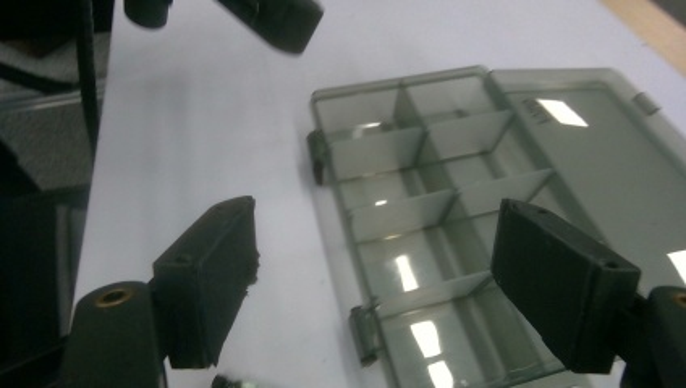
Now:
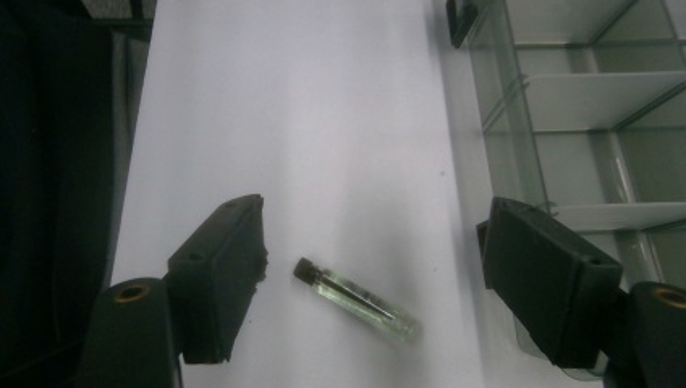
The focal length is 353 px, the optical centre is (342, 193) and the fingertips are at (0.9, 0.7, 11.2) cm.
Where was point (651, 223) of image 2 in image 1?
[470, 289]
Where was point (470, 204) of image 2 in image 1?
[344, 303]
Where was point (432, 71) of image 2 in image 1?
[305, 205]
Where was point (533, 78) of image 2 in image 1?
[355, 210]
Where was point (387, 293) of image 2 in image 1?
out of view
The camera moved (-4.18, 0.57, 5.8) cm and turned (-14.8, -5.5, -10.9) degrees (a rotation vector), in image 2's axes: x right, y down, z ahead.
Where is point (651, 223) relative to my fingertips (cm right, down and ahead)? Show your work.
In image 1: (470, 289)
Lens distortion: small
Corrected for the turn = (470, 289) rotated by (14.8, 5.5, 10.9) degrees = (491, 223)
Disparity in x = 491 − 651 = -160 px
Pixels from centre = 491 − 342 = 149 px
Depth = (focal length × move right − pixels from centre × move ahead) ÷ disparity = (353 × (-4.18) − 149 × 5.8) ÷ (-160) = (-1475.54 − 864.2) ÷ (-160) = -2339.74 ÷ (-160) = 14.6 cm
Right of the camera = (x − centre x) × depth ÷ focal length = (651 − 342) × 14.6 ÷ 353 = 12.8 cm
Down from the camera = (y − centre y) × depth ÷ focal length = (223 − 193) × 14.6 ÷ 353 = 1.2 cm
From the fingertips = (right, down, depth) − fingertips = (12.8, 1.2, 14.6) − (0.9, 0.7, 11.2) = (11.9, 0.5, 3.4) cm
Is that point where the fingertips would close? no
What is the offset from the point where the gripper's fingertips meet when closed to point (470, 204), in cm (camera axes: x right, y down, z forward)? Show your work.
In image 1: (344, 303)
Lens distortion: small
Corrected for the turn = (344, 303) rotated by (14.8, 5.5, 10.9) degrees = (366, 211)
Disparity in x = 366 − 470 = -104 px
Pixels from centre = 366 − 342 = 24 px
Depth = (focal length × move right − pixels from centre × move ahead) ÷ disparity = (353 × (-4.18) − 24 × 5.8) ÷ (-104) = (-1475.54 − 139.2) ÷ (-104) = -1614.74 ÷ (-104) = 15.5 cm
Right of the camera = (x − centre x) × depth ÷ focal length = (470 − 342) × 15.5 ÷ 353 = 5.6 cm
Down from the camera = (y − centre y) × depth ÷ focal length = (204 − 193) × 15.5 ÷ 353 = 0.5 cm
From the fingertips = (right, down, depth) − fingertips = (5.6, 0.5, 15.5) − (0.9, 0.7, 11.2) = (4.7, -0.2, 4.3) cm
Is that point where the fingertips would close? no
